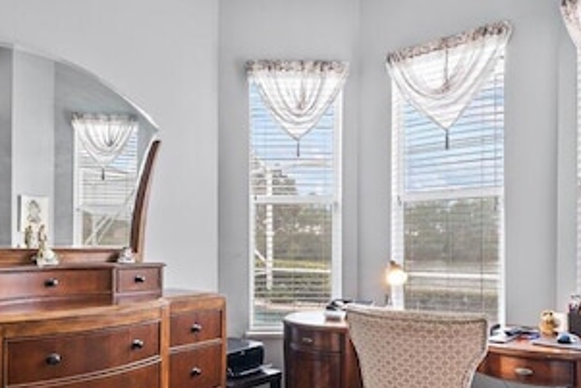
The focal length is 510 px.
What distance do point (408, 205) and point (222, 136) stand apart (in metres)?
1.42

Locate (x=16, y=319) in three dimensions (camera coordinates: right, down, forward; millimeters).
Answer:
(-1040, 472, 1743)

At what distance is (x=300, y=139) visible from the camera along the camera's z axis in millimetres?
3974

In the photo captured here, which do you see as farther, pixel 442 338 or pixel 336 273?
pixel 336 273

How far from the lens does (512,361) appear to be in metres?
2.48

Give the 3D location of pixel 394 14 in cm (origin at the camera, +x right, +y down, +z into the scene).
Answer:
(68, -123, 398)

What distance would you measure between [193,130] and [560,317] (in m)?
2.46

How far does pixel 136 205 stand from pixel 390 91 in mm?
2043

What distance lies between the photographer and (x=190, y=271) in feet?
11.3

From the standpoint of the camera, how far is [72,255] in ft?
8.15

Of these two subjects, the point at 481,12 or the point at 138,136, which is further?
the point at 481,12

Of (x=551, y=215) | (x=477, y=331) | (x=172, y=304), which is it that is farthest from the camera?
(x=551, y=215)

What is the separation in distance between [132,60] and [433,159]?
211cm

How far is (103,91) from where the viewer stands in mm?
2772

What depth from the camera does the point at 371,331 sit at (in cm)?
228

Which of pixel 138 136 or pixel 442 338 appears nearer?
pixel 442 338

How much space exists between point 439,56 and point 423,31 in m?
0.25

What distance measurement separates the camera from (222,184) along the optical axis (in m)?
3.82

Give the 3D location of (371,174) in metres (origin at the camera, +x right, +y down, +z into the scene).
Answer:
(0.55, -0.12, 3.95)

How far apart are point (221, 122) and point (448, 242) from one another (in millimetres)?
1796

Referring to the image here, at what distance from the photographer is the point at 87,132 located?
2.67m

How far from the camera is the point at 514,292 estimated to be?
3.37 m

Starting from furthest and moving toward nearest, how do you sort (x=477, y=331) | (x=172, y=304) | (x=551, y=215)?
1. (x=551, y=215)
2. (x=172, y=304)
3. (x=477, y=331)
